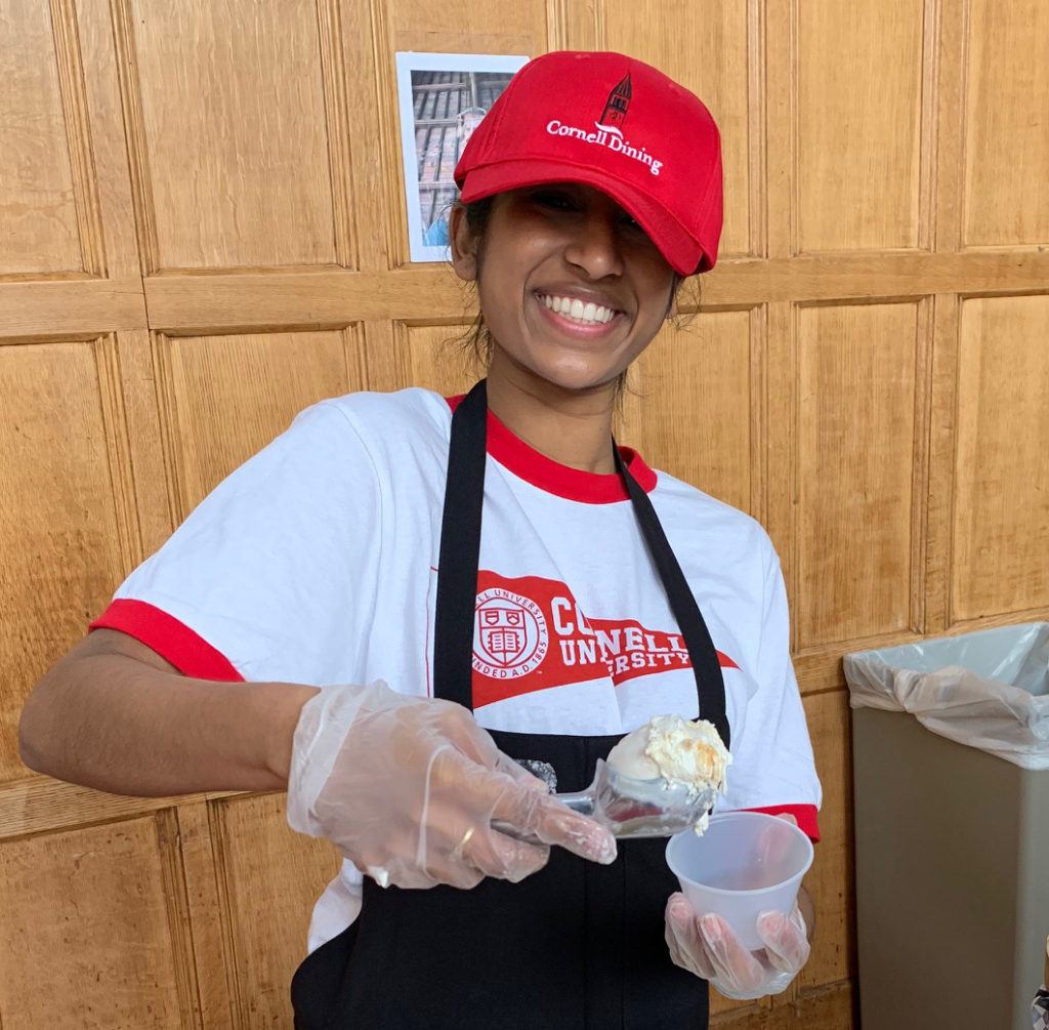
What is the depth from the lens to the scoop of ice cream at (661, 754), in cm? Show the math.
Opposite edges: (613, 748), (729, 765)
Physical size across the view ≈ 9.2 cm
Apparent size = sqrt((729 - 613)^2 + (765 - 748)^2) = 117 px
Focal length ≈ 990 px
Depth = focal length * physical size / apparent size = 990 * 9.2 / 117 = 77.8 cm
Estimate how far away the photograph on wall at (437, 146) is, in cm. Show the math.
Opposite edges: (454, 54), (446, 262)
Physical size across the view ≈ 35.1 cm
Apparent size = sqrt((454 - 446)^2 + (262 - 54)^2) = 208 px
Depth = focal length * physical size / apparent size = 990 * 35.1 / 208 = 167.1 cm
